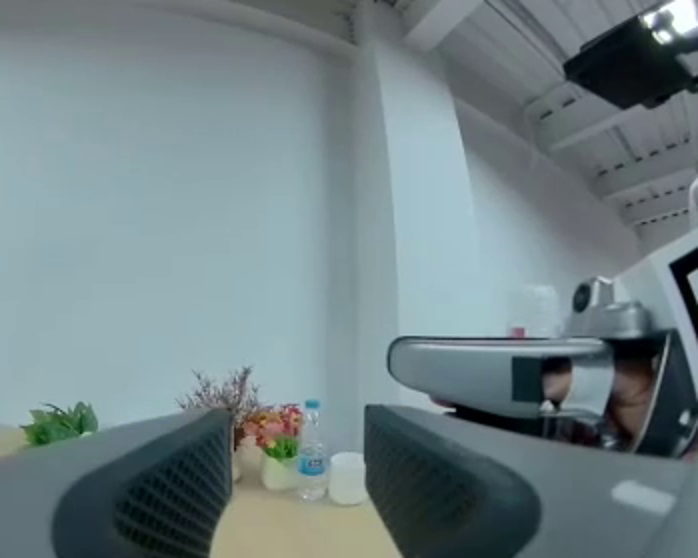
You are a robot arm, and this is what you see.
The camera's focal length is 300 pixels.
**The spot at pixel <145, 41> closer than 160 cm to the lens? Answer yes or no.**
yes

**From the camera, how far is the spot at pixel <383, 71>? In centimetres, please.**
120.2 cm

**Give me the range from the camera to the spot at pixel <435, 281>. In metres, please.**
1.187 m

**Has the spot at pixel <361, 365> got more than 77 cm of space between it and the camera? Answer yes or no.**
yes

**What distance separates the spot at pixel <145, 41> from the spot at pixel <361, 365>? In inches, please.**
60.4 in

